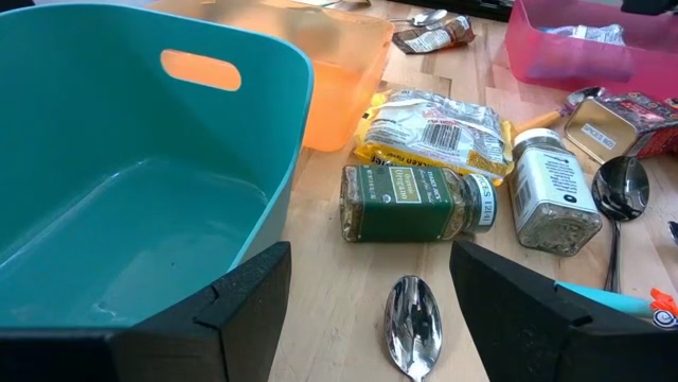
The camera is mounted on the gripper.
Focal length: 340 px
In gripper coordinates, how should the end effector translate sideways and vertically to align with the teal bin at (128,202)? left: 173 mm, down: 39 mm
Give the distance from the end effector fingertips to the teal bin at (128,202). about 228 mm
